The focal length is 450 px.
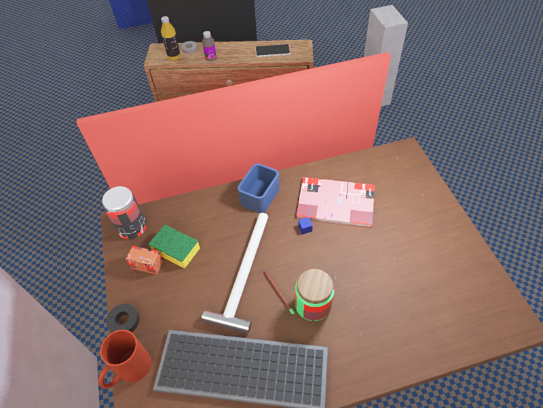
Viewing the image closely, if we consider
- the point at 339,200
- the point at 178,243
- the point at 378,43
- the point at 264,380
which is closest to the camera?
the point at 264,380

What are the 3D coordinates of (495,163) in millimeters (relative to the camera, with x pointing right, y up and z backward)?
(1253, 226, -2513)

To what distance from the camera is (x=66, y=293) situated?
2138mm

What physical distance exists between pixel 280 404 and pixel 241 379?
0.095 meters

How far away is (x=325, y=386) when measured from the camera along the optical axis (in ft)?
3.043

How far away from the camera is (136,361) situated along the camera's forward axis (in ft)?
2.971

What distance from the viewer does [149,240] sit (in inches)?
46.35

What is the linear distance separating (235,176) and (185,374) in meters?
0.825

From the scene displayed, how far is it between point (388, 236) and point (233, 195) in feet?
1.422

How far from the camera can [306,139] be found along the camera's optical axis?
5.216 ft

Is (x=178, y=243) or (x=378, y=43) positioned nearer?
(x=178, y=243)

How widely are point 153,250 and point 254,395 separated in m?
0.418

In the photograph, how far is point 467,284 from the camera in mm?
1066

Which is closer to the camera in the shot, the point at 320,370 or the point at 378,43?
the point at 320,370

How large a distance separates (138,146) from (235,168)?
0.355m

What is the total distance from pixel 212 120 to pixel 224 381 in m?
0.786

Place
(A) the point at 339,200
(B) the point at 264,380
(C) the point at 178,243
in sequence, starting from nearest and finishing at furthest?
(B) the point at 264,380 < (C) the point at 178,243 < (A) the point at 339,200

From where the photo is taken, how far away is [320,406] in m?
0.905

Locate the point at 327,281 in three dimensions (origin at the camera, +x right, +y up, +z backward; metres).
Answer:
(0.121, -0.166, -0.972)

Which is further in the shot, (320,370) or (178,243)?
(178,243)

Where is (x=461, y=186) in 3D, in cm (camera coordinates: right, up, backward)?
(102.7, 9.3, -242.5)

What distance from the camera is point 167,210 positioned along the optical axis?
4.048ft

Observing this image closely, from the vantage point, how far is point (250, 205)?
1.205m
